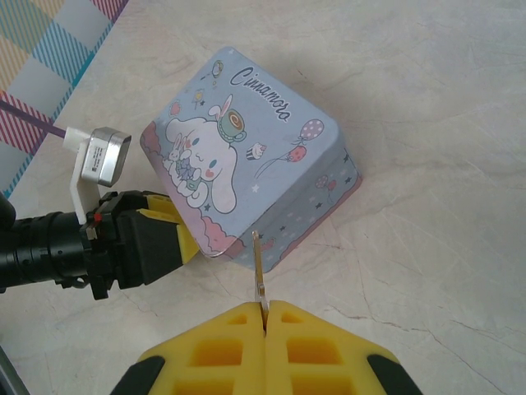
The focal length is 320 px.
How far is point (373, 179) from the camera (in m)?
0.27
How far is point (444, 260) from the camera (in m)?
0.22
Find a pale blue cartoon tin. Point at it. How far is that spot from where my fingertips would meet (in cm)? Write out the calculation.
Where the fingertips would meet: pixel (264, 320), depth ~ 9.3 cm
Pale blue cartoon tin: pixel (247, 158), depth ~ 23.3 cm
Forward = object depth - fingertip depth = 23.3 - 9.3 = 14.0 cm
Right of the fingertips ~ -1.0 cm
Down from the fingertips ~ -6.4 cm
Distance = sqrt(forward**2 + right**2 + down**2) = sqrt(14.0**2 + (-1.0)**2 + (-6.4)**2) = 15.4 cm
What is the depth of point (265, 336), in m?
0.07
